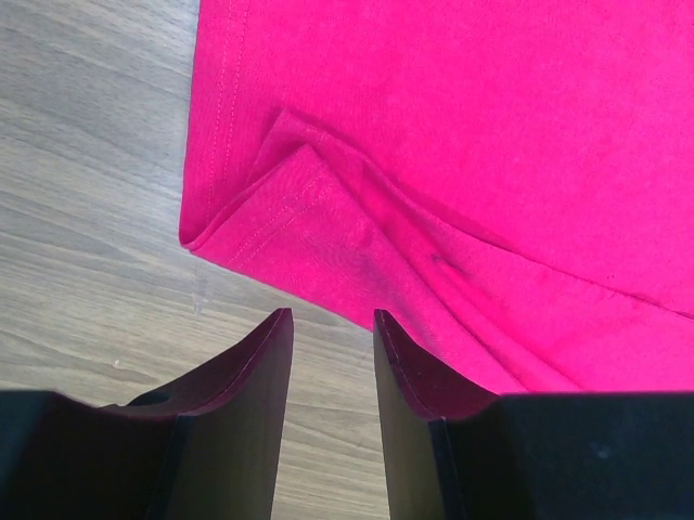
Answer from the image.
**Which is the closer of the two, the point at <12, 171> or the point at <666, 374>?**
point at <12, 171>

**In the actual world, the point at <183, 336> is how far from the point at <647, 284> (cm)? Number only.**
27.5

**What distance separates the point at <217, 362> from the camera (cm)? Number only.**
9.5

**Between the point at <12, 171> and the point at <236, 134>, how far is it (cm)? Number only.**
11.0

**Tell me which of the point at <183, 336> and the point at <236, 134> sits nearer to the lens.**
point at <236, 134>

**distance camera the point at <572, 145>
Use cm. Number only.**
21.5

